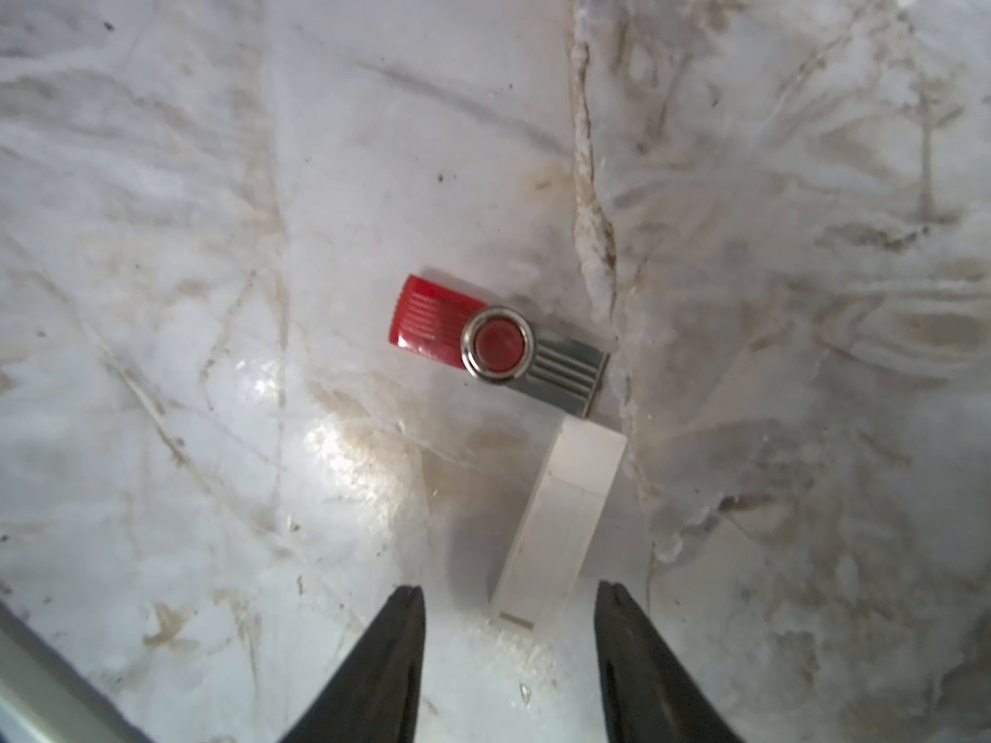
**What is the current distance between the fingertips and the white usb flash drive at pixel column 560, row 520? Reply in plain English.**
Distance from the claw tips to the white usb flash drive at pixel column 560, row 520 is estimated at 2.2 centimetres.

**Gripper pointing at the red usb flash drive at pixel column 496, row 337 with under 2 centimetres of offset from its axis?**
Nope.

**Would the hand remain short of the red usb flash drive at pixel column 496, row 337 following a 4.5 centimetres forward move along its axis?**
Nope.

